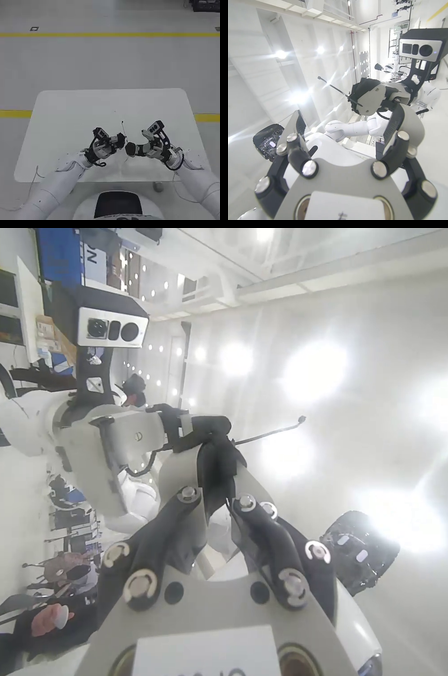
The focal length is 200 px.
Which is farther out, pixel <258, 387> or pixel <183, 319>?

pixel <183, 319>

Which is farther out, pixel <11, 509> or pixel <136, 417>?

pixel <11, 509>

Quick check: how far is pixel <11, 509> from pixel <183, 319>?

6.06 m

